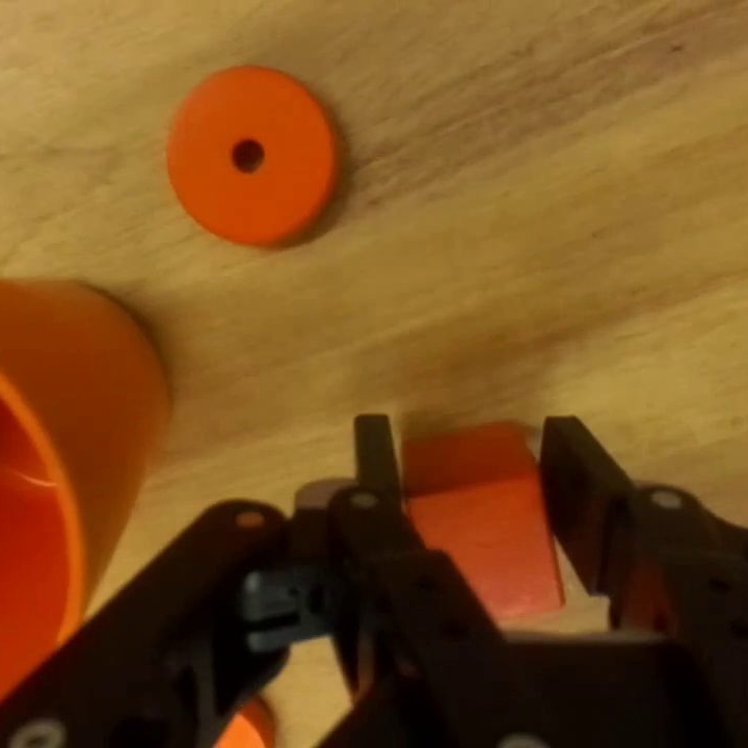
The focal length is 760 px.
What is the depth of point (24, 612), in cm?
14.3
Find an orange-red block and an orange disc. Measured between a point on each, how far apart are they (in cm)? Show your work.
Orange-red block: pixel (472, 469), depth: about 16.2 cm
Orange disc: pixel (255, 167), depth: about 16.8 cm
Difference in the image plane: about 8.1 cm
Depth difference = 16.8 - 16.2 = 0.6 cm
Distance = sqrt(difference in the image plane^2 + depth difference^2) = sqrt(8.1^2 + 0.6^2) = 8.1 cm
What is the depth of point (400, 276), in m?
0.176
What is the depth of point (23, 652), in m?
0.129
